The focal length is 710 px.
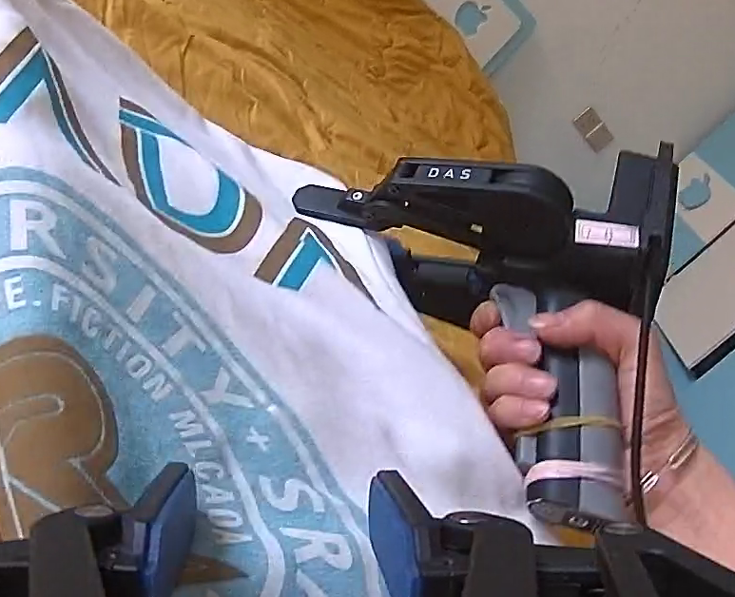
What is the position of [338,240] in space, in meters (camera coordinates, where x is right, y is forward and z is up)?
(-0.014, 0.363, 0.030)

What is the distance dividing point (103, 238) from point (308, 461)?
9.1 centimetres

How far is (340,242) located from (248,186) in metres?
0.054

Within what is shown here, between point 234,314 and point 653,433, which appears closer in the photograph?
point 234,314

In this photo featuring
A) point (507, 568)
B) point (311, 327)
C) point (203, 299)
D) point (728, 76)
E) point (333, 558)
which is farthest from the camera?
point (728, 76)

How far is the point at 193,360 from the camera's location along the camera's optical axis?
205mm

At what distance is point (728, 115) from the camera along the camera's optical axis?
7.719ft

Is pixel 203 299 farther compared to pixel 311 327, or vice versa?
pixel 311 327

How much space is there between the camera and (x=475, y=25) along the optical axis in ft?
6.441

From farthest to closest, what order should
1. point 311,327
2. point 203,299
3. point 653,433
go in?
point 653,433, point 311,327, point 203,299

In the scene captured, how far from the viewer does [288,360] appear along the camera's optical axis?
249 mm

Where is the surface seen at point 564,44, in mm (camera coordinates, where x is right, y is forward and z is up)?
(633, 2107, 798)

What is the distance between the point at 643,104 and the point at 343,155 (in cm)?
196.8

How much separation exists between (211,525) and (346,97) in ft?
3.254

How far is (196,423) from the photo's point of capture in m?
0.185

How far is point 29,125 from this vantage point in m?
0.211

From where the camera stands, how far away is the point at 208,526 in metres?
0.158

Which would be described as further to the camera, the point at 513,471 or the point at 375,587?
the point at 513,471

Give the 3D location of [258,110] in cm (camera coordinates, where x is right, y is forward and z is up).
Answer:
(-7.8, 50.9, 13.8)

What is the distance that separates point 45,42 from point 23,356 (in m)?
0.178

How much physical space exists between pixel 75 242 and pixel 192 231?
8.3 cm

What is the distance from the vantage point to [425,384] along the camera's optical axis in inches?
11.83

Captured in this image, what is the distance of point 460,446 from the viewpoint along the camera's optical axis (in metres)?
0.285
